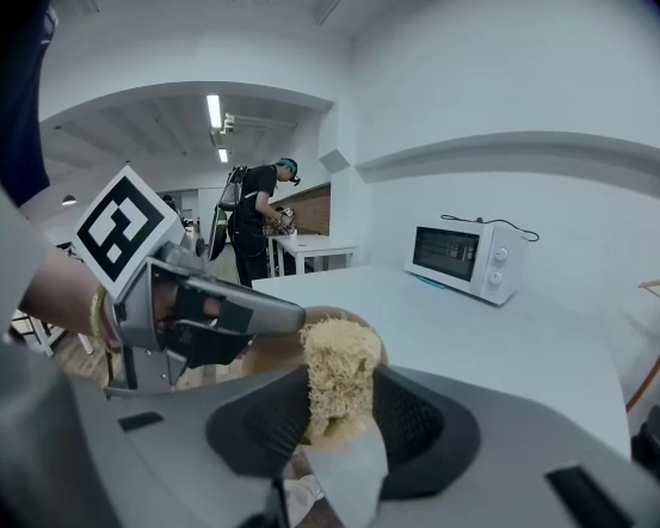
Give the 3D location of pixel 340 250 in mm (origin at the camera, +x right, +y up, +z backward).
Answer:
(90, 117, -1517)

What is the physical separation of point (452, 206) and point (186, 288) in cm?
129.5

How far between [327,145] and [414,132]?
935mm

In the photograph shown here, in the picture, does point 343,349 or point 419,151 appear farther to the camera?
point 419,151

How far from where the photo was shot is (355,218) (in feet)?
5.731

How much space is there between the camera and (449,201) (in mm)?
999

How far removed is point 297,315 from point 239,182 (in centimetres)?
161.7

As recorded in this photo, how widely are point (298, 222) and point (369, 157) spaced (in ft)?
7.758

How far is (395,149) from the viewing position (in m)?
1.167

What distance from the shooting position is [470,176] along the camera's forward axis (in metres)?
0.845

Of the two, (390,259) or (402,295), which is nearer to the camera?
(402,295)

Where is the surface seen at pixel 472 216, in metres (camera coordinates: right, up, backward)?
(0.827, 0.291, -0.876)

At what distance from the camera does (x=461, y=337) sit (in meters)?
0.329

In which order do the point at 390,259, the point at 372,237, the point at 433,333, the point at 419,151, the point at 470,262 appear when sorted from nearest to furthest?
the point at 433,333 → the point at 470,262 → the point at 419,151 → the point at 390,259 → the point at 372,237

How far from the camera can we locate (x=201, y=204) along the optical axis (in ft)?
17.631

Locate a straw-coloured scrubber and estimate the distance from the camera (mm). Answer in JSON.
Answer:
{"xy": [338, 367], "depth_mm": 97}

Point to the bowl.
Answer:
(272,352)

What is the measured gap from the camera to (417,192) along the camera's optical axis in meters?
1.221

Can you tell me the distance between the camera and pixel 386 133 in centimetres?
122.1
